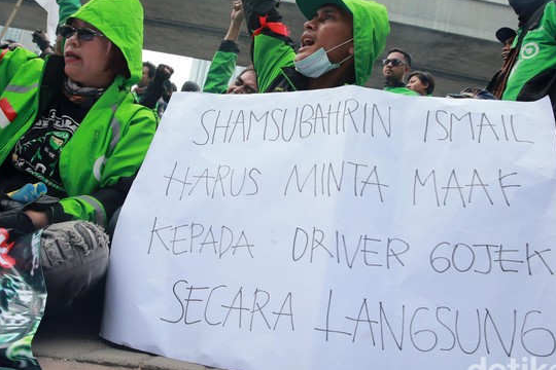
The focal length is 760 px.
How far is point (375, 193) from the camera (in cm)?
177.3
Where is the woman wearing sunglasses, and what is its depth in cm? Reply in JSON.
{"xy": [49, 121], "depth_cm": 227.9}
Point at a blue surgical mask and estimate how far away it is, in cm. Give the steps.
Pixel: (318, 63)
Edge pixels: (298, 70), (351, 40)
Size in pixels = √((351 - 298)² + (70 - 40)²) = 61 px
Physical size ≈ 19.5 cm
Depth = focal length · physical size / size in pixels = 760 · 19.5 / 61 = 243.0 cm
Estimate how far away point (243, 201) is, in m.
1.842
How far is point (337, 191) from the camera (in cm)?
177.8
